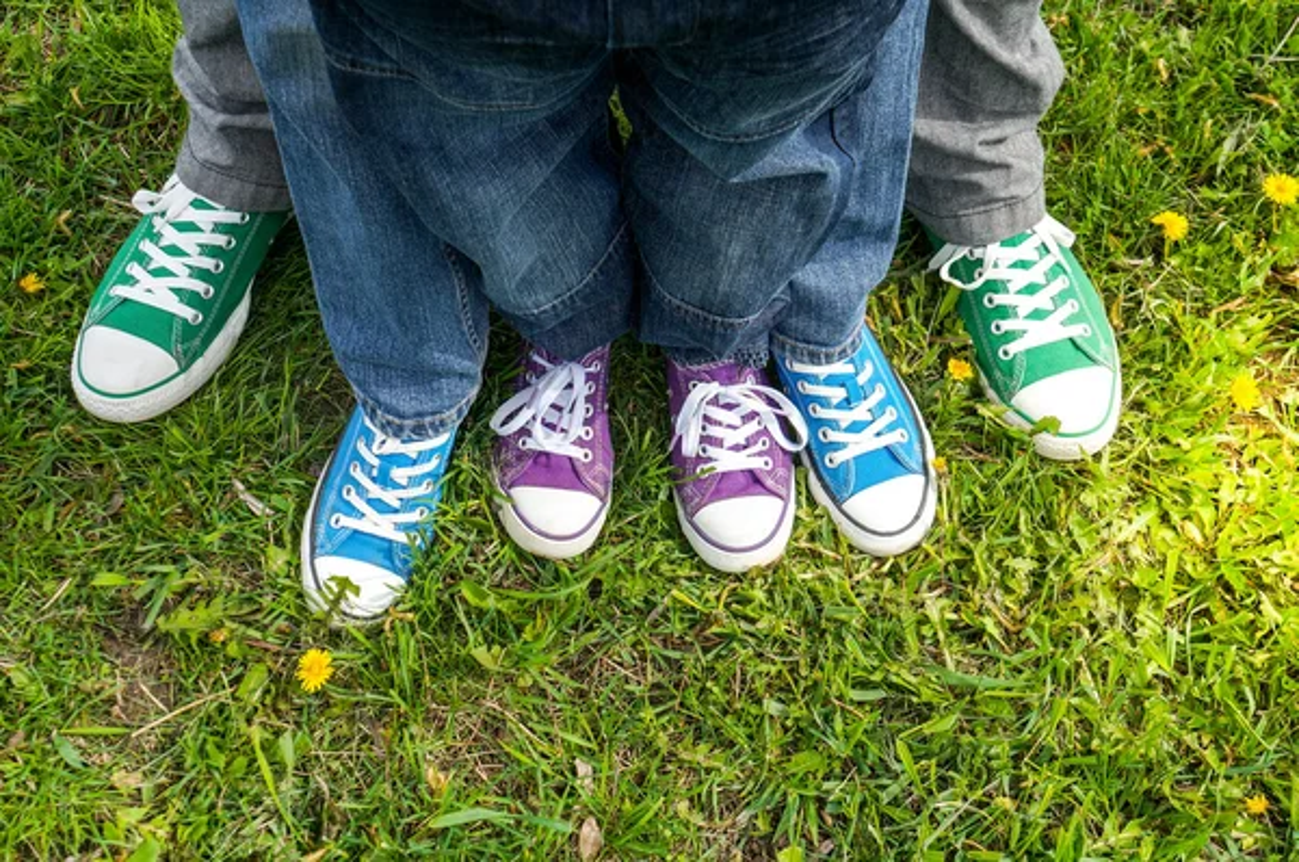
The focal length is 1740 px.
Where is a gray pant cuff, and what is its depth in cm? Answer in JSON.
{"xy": [986, 219], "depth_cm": 139.7}
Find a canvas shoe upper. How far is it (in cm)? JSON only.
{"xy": [169, 304], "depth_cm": 142.8}
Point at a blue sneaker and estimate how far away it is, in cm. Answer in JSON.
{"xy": [864, 449], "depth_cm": 139.4}
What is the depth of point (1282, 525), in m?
1.393
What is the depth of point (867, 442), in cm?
139.5
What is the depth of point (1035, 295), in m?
1.445
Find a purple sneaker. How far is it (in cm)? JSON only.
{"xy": [555, 453], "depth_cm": 138.4}
